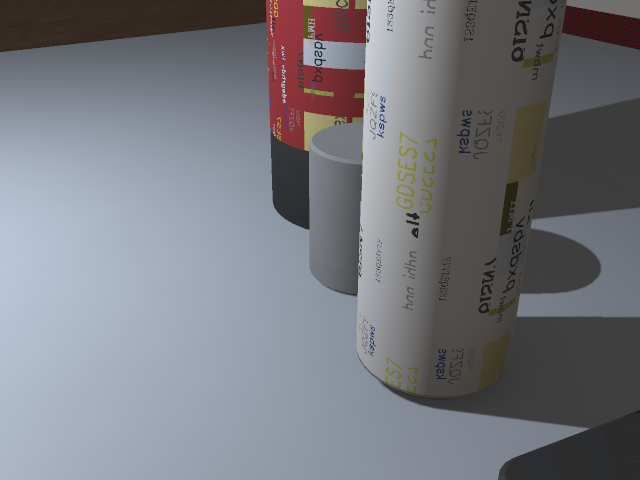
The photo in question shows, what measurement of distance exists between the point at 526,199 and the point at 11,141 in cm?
35.9

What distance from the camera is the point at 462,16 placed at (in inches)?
6.63

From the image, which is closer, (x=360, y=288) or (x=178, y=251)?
(x=360, y=288)

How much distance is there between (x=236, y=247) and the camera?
1.052ft

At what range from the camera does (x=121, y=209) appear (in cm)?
35.6

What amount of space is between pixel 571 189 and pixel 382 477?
0.777 feet

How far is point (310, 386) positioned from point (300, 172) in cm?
12.2

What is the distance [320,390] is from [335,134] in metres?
0.106

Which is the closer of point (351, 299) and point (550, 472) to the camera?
point (550, 472)

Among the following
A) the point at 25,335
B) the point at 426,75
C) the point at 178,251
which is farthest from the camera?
the point at 178,251

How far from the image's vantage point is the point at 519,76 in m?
0.177

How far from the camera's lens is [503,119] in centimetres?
18.1

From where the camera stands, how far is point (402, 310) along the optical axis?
0.696ft

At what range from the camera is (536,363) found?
0.245 m

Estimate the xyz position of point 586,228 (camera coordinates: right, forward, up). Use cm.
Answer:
(12.9, 33.9, 0.6)

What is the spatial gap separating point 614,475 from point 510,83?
4.27 inches

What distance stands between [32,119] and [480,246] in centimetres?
38.8

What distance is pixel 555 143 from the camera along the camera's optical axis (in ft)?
1.460

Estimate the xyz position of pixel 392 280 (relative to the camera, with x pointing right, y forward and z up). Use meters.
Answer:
(0.022, 0.210, -0.012)

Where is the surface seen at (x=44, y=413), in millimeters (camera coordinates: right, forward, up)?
(-87, 222, -55)

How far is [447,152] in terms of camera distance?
185 mm

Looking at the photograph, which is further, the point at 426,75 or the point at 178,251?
the point at 178,251

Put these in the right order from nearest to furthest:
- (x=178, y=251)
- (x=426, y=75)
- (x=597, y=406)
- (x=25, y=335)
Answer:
(x=426, y=75), (x=597, y=406), (x=25, y=335), (x=178, y=251)
